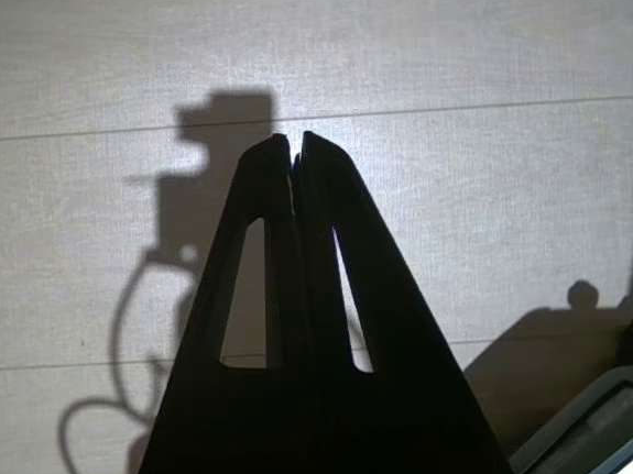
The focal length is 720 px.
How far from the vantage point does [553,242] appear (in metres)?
0.62

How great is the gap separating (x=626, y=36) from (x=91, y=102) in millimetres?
444

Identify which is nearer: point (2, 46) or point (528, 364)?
point (2, 46)

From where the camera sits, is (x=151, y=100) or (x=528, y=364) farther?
(x=528, y=364)

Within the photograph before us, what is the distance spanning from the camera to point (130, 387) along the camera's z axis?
604 mm

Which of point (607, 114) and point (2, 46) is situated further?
point (607, 114)

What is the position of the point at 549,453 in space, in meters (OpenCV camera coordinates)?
(0.131, 0.122, 0.437)

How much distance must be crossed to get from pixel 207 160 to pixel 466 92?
8.68 inches

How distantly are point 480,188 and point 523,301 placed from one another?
101mm

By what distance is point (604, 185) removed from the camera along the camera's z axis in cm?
62.4

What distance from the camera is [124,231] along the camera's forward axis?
1.939 ft

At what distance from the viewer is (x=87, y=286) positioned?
1.943 ft

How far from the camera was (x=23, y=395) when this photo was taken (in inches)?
23.50

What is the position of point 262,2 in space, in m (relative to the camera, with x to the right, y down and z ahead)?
(-0.045, -0.194, 0.583)

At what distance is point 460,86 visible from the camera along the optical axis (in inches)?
23.80

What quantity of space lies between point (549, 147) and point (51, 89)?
0.42 meters

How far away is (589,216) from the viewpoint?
0.62 meters

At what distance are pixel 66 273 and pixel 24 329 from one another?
0.198 feet

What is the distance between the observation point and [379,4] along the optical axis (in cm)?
59.2

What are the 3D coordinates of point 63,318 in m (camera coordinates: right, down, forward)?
(-0.214, 0.069, 0.593)
